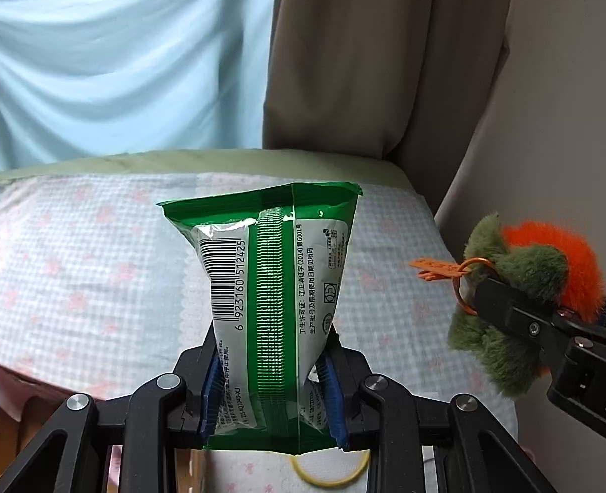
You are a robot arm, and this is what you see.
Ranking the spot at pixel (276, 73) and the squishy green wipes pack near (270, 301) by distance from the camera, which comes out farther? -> spot at pixel (276, 73)
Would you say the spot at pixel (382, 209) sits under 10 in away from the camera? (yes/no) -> No.
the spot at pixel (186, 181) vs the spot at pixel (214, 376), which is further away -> spot at pixel (186, 181)
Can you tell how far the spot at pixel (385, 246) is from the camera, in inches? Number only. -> 23.6
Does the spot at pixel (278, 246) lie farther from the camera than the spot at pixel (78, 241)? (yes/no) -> No.
